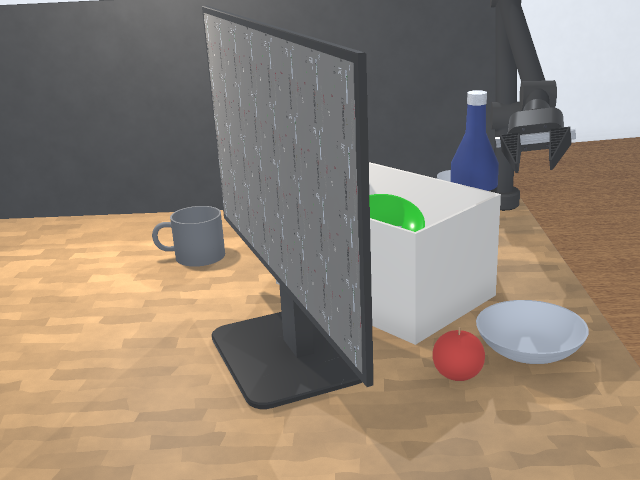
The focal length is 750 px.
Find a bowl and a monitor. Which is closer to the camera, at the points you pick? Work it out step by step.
Bowl: pixel (532, 330), depth ≈ 106.3 cm
Monitor: pixel (294, 204), depth ≈ 87.0 cm
Comparison: 87.0 < 106.3
Closer to the camera: monitor
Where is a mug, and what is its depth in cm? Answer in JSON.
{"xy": [194, 236], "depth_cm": 131.3}
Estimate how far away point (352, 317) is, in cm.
76.3
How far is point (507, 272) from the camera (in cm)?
125.4
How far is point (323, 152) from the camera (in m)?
0.751
